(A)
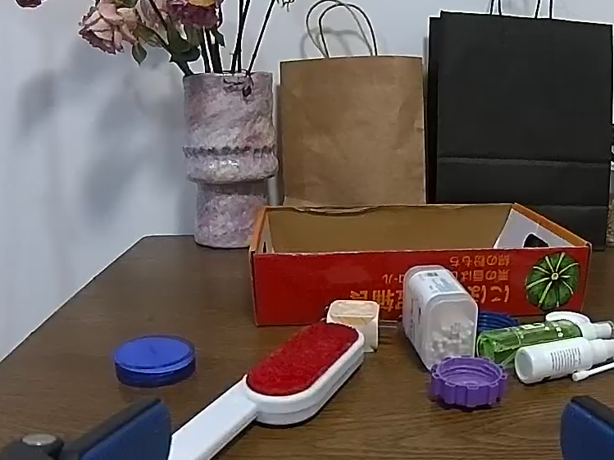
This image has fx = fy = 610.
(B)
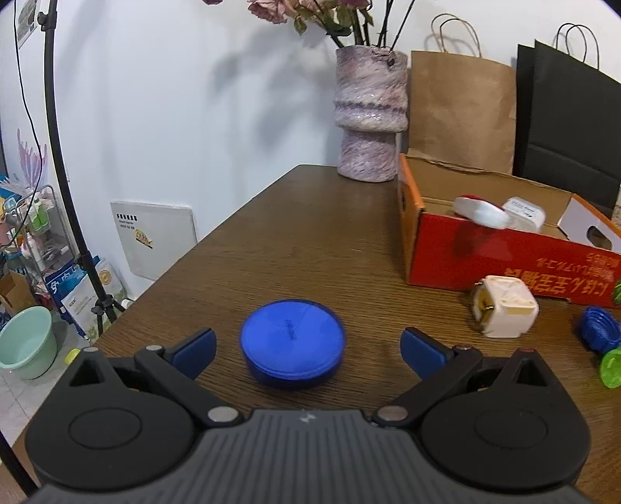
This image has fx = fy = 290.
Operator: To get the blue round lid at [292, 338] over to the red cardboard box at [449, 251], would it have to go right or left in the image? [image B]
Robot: Right
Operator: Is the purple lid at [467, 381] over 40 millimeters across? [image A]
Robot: Yep
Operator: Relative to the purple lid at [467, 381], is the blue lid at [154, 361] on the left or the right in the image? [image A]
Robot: Left
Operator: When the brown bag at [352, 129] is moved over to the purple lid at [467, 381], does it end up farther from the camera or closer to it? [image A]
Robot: Closer
